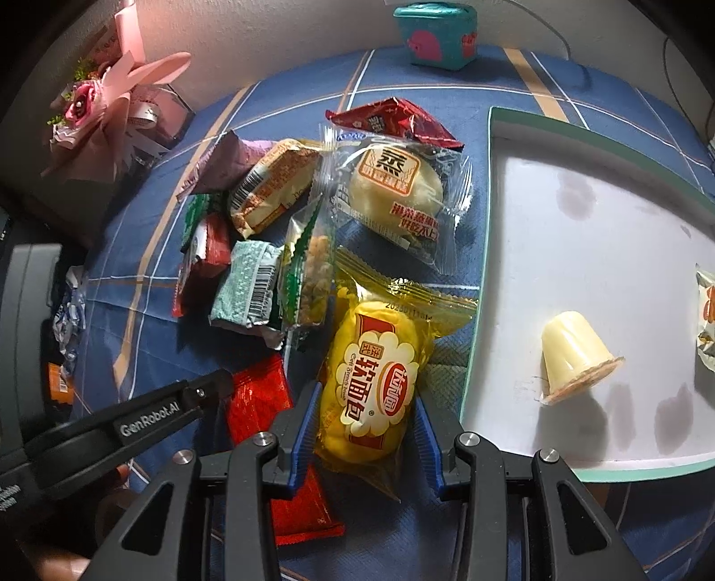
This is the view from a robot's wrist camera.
* **closer to camera (the point at (477, 405) vs the point at (277, 383)):** the point at (477, 405)
* **front-most of the point at (281, 490), the point at (527, 159):** the point at (281, 490)
* **the point at (419, 255) depth:** 15.1 centimeters
* **the point at (272, 122) observed depth:** 25.4 centimeters
* **the point at (154, 319) observed depth:** 22.3 centimeters
